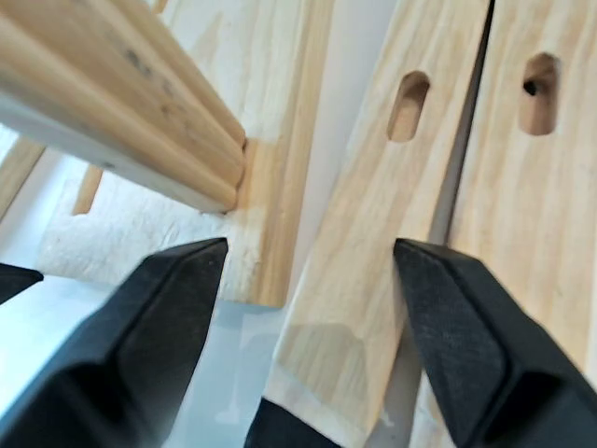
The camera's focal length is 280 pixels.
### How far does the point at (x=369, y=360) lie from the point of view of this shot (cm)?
9 cm

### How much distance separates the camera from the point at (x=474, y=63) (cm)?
11 cm

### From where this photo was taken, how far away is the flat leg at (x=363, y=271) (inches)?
4 in

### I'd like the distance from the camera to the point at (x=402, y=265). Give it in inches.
4 in

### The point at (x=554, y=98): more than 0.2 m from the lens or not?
no

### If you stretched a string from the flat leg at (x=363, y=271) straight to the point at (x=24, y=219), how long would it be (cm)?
26 cm

